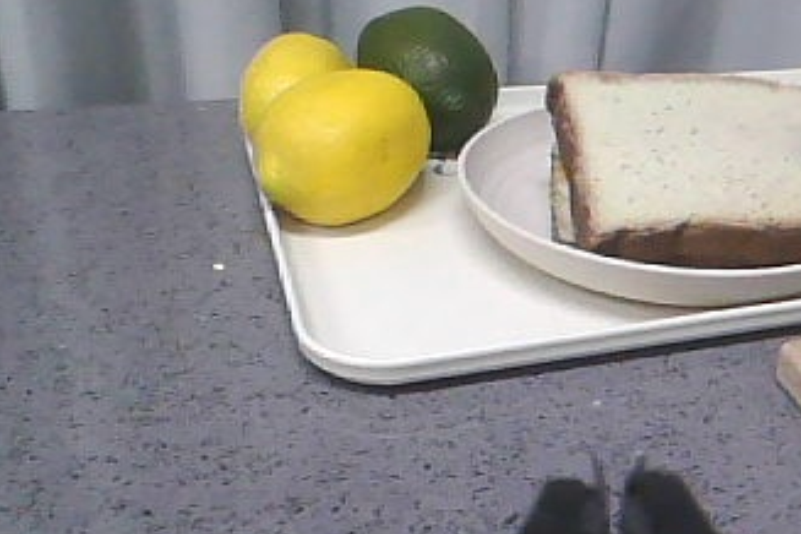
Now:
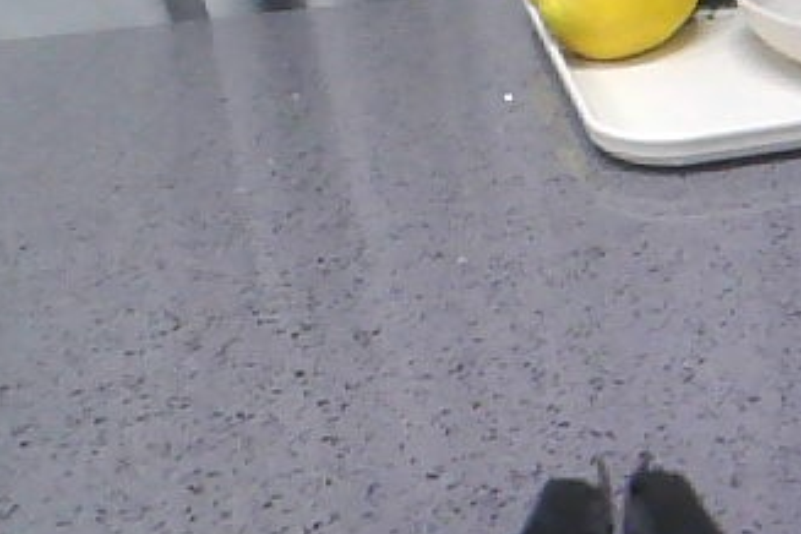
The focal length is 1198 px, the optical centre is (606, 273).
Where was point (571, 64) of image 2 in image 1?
[290, 234]
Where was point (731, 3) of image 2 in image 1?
[457, 163]
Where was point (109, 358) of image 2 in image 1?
out of view
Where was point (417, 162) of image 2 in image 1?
[110, 361]
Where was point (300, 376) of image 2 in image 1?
out of view
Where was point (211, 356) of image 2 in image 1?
out of view
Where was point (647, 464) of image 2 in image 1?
out of view
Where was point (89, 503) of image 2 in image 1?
out of view
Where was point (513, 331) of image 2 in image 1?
out of view
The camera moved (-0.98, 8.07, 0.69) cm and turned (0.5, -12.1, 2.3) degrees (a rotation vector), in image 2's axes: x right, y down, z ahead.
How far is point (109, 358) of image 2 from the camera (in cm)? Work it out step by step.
Match in image 1: out of view, so can't triangulate
Depth ≈ 33.0 cm
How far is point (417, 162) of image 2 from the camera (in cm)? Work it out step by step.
Match in image 1: (110, 361)
Lens distortion: small
Corrected for the turn = (110, 361) rotated by (-0.5, 12.1, -2.3) degrees = (390, 380)
Parallax in y = 380 - 162 = 218 px
Pixels from centre = 380 - 273 = 107 px
Depth = (focal length · move down - pixels from centre · move ahead) / parallax = (1198 · 8.07 - 107 · 0.69) / 218 = (9667.86 - 73.83) / 218 = 9594.03 / 218 = 44.0 cm
